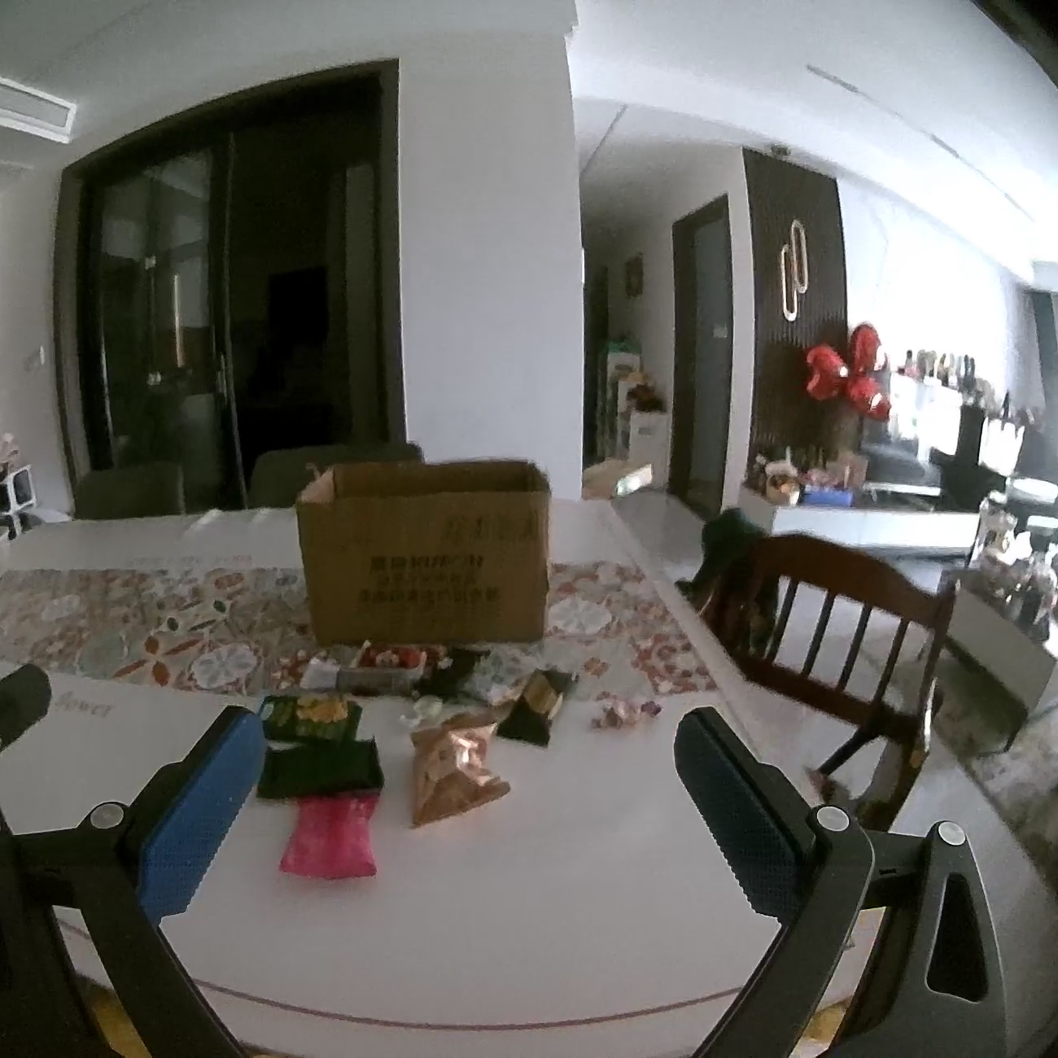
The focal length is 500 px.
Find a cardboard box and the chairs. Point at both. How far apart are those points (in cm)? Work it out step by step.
Cardboard box: pixel (426, 554), depth ≈ 44.8 cm
Chairs: pixel (289, 476), depth ≈ 96.6 cm
Offset across the image ≈ 36.8 cm
Depth offset = 96.6 - 44.8 = 51.8 cm
Straight-line distance = √(offset across the image² + depth offset²) = √(36.8² + 51.8²) = 63.5 cm
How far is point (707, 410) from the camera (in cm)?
300.3
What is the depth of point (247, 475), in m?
1.838
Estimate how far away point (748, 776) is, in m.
0.076
